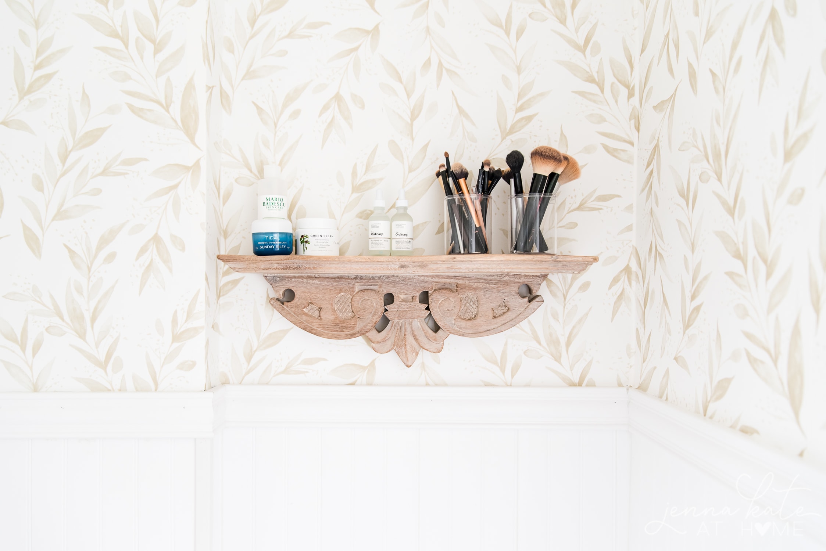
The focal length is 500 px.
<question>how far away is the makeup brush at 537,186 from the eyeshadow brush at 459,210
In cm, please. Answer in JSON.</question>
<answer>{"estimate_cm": 12.3}</answer>
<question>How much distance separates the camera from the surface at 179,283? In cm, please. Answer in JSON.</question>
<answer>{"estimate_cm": 77.4}</answer>
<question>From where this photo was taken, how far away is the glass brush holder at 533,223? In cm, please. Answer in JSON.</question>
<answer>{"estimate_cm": 74.8}</answer>
